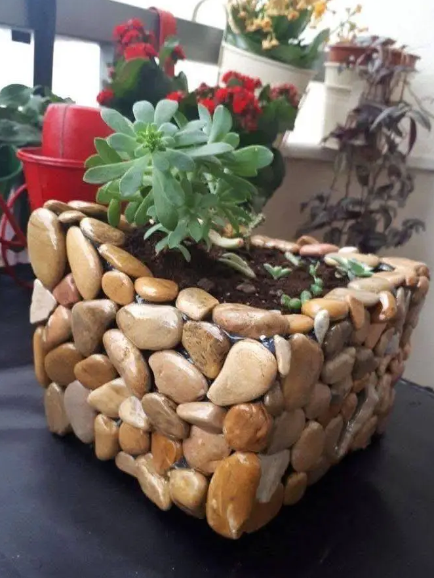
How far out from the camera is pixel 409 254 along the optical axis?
162 cm

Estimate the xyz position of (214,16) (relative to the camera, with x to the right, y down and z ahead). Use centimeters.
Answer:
(-1, -69, 148)

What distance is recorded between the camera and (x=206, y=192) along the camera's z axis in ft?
1.74

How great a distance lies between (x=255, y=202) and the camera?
1054 mm

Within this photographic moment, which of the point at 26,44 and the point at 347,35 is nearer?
the point at 26,44

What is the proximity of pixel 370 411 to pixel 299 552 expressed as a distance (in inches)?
7.5

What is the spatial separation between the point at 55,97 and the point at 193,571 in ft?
2.72

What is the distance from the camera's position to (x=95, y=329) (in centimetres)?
54

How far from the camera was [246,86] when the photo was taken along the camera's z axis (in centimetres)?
89

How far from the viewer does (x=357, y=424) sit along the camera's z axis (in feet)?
2.04

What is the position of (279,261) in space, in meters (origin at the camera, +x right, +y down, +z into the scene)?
(0.07, -0.03, 0.68)

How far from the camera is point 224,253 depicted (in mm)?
622

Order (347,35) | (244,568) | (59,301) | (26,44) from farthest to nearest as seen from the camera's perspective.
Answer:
(347,35) → (26,44) → (59,301) → (244,568)

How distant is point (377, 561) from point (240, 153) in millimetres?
377

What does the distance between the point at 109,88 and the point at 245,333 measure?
60 centimetres

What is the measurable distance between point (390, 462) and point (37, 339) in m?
0.42

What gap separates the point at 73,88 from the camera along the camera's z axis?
1340 millimetres

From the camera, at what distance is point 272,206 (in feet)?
4.88

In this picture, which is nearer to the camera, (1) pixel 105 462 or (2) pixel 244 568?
(2) pixel 244 568

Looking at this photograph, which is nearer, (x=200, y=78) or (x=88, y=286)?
(x=88, y=286)

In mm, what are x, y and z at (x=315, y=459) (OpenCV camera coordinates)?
(91, 158, 536)

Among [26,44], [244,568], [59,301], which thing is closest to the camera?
[244,568]

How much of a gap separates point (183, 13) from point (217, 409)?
1.32m
